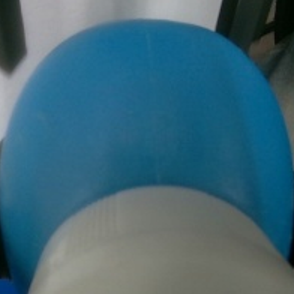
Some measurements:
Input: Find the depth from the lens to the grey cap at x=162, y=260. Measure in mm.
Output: about 54 mm
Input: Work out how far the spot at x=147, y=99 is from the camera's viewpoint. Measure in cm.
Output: about 8.1 cm
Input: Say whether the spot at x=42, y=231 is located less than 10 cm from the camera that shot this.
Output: yes
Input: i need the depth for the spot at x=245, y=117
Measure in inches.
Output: about 3.4 in
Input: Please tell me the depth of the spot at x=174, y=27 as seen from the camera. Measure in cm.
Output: about 9.0 cm
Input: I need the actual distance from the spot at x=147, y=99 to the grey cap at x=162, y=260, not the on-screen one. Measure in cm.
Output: about 4.0 cm
